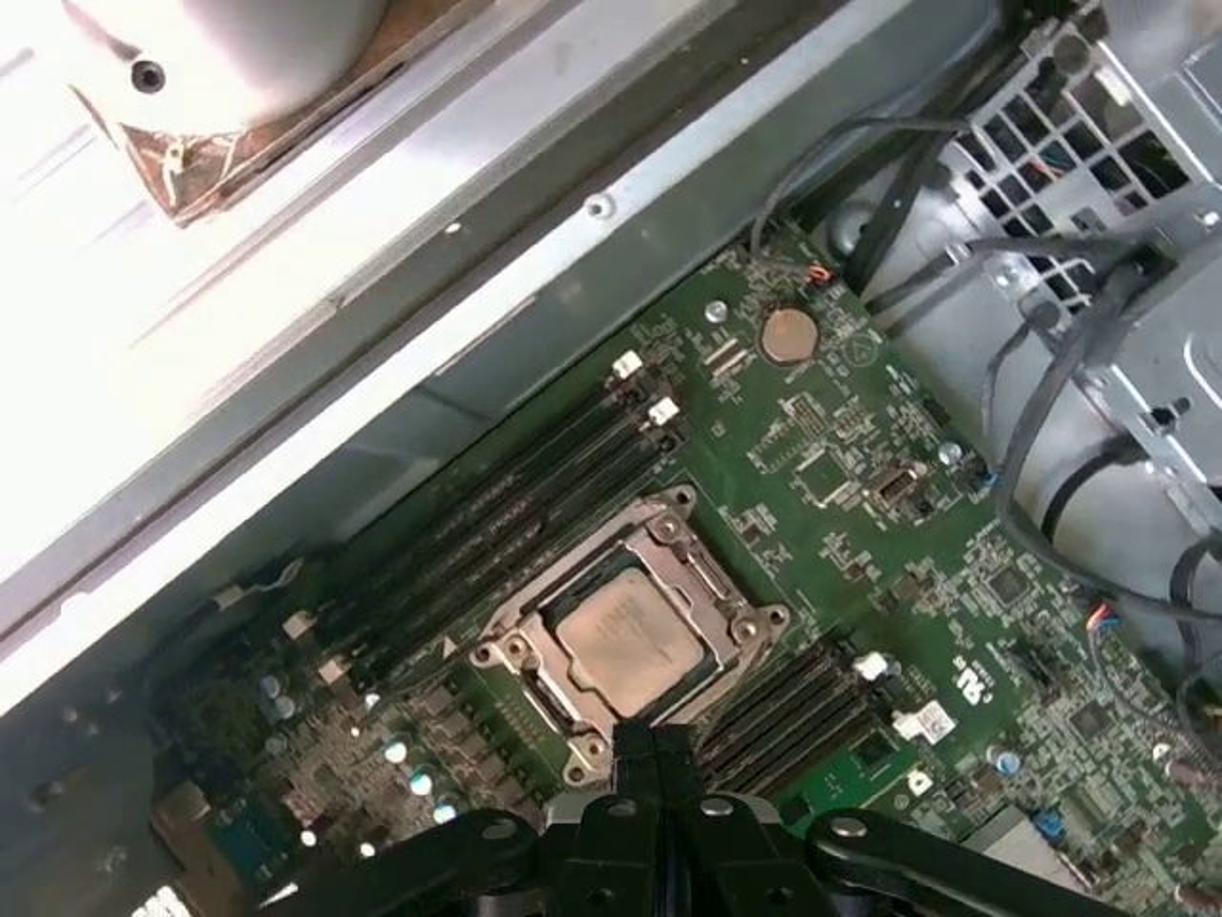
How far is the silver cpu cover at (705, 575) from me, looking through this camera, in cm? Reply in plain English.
In this image, the depth of the silver cpu cover at (705, 575) is roughly 27.2 centimeters.
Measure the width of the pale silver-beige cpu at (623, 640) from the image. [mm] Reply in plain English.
The pale silver-beige cpu at (623, 640) is roughly 42 millimeters across.
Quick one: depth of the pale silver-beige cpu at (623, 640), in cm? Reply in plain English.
The pale silver-beige cpu at (623, 640) is at a depth of 27.0 centimeters.
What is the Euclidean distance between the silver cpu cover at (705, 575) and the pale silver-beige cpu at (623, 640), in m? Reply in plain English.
Between the silver cpu cover at (705, 575) and the pale silver-beige cpu at (623, 640), the distance is 0.037 meters.
